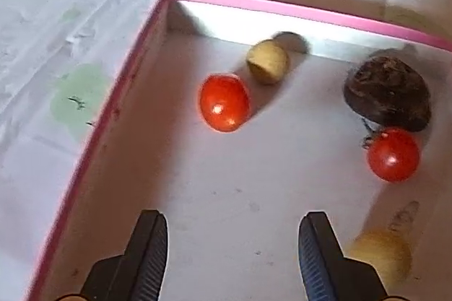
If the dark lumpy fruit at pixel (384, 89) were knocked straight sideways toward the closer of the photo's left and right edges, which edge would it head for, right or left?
right
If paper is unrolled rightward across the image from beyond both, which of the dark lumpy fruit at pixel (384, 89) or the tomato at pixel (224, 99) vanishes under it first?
the tomato
